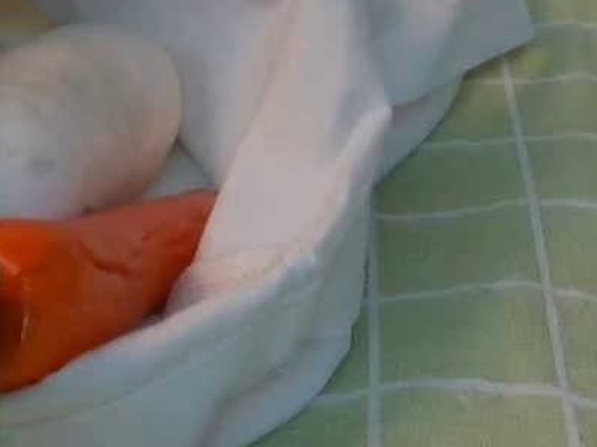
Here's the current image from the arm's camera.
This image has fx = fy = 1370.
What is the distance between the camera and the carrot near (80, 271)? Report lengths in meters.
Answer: about 0.301 m
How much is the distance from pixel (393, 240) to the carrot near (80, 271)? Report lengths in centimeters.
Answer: about 14.2 cm
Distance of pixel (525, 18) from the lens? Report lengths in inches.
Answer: about 19.2 in
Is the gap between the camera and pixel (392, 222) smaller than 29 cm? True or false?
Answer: false
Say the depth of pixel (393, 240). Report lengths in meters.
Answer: about 0.420 m
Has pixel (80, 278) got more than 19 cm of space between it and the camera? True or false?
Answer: true
